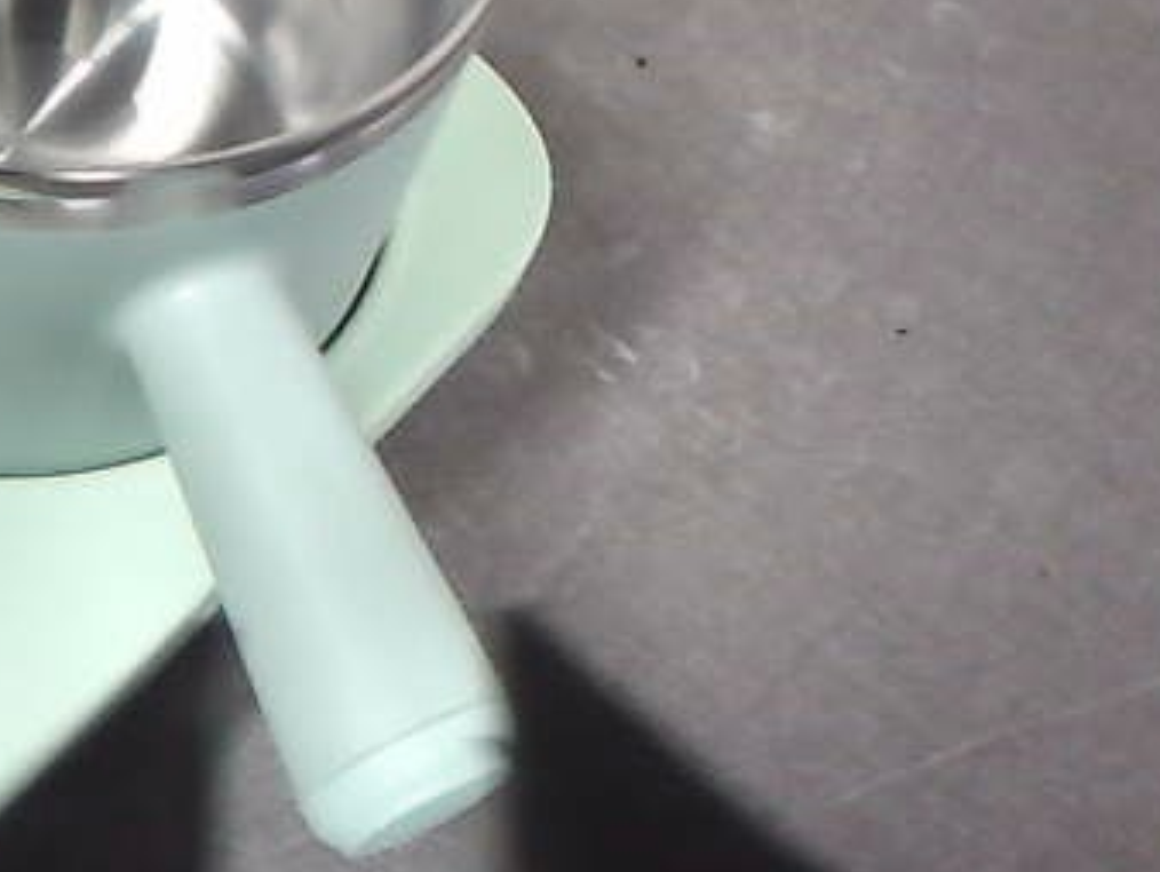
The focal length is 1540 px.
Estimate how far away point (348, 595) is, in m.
0.20
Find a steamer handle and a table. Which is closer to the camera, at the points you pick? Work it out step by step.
Steamer handle: at (307, 571), depth: about 20.8 cm
Table: at (1017, 506), depth: about 38.8 cm
Depths: 20.8 < 38.8
Closer to the camera: steamer handle
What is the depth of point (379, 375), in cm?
30.3
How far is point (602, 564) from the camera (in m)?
0.35
